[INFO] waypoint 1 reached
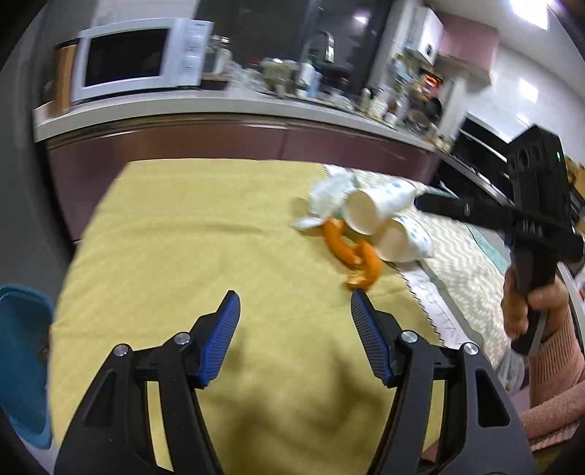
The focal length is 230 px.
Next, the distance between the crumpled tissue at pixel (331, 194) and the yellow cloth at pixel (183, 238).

18.0 centimeters

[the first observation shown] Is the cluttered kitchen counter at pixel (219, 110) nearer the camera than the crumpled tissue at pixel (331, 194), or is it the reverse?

the crumpled tissue

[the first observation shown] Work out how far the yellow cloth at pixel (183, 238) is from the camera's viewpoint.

21.0 centimeters

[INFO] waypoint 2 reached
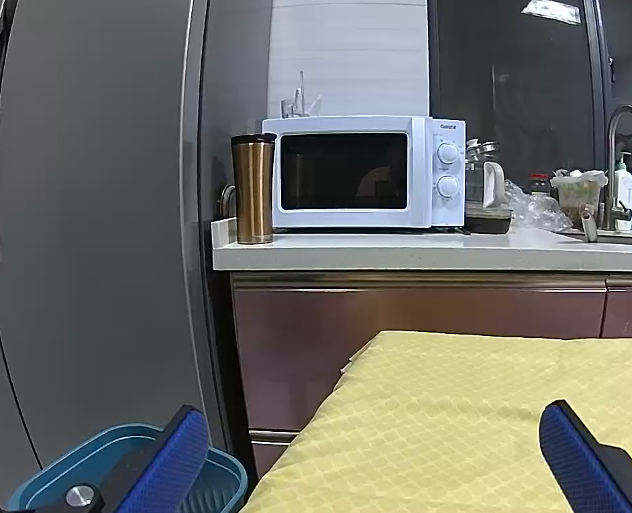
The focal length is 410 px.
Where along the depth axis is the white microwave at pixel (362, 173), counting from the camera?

91.4 centimeters

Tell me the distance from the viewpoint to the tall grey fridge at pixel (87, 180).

65.6 centimeters

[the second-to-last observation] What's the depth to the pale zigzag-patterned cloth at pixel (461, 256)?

34.9 centimeters

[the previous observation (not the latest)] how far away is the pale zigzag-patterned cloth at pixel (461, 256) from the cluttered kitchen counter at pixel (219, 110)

67.2 centimeters

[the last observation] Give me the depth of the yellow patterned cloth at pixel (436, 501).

21.4 centimeters

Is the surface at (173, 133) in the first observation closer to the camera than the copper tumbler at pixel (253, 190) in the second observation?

yes

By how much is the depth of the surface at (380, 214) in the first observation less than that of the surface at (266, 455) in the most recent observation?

58.2 centimeters

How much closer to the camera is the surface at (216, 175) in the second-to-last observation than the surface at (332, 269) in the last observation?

42.2 centimeters

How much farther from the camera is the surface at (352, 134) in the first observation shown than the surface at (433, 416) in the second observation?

56.5 centimeters

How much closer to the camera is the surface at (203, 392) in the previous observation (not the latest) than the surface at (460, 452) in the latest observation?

15.1 centimeters

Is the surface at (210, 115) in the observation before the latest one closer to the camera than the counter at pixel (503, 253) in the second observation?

yes

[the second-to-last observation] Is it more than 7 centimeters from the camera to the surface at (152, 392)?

yes

